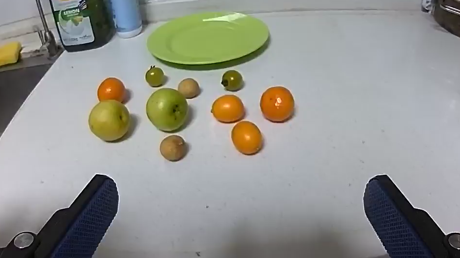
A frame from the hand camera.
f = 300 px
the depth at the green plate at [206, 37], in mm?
about 556 mm
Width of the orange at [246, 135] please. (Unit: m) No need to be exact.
about 0.03 m
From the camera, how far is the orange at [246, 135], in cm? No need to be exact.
about 31 cm
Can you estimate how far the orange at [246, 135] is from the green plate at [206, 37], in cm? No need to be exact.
about 30 cm
